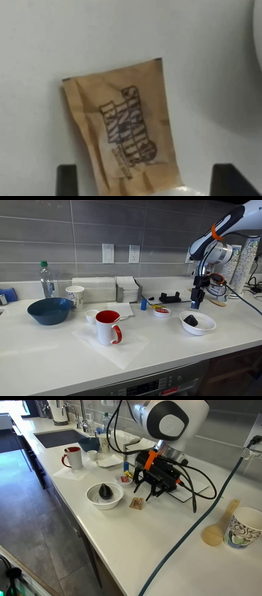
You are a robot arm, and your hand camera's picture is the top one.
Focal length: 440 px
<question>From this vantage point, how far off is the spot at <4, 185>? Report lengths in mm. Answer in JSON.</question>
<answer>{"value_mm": 175}</answer>
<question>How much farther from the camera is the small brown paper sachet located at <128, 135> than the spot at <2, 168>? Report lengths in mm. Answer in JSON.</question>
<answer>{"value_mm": 26}</answer>
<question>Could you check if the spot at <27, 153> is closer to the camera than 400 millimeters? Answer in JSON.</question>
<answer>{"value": true}</answer>
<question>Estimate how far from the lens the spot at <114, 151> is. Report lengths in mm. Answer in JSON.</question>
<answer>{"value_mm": 198}</answer>
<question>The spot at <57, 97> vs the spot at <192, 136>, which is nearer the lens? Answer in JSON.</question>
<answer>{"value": "spot at <57, 97>"}</answer>
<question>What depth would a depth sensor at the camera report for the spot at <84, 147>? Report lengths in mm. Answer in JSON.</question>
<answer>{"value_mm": 192}</answer>
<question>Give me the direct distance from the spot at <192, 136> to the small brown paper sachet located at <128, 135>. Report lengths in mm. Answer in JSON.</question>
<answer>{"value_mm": 36}</answer>
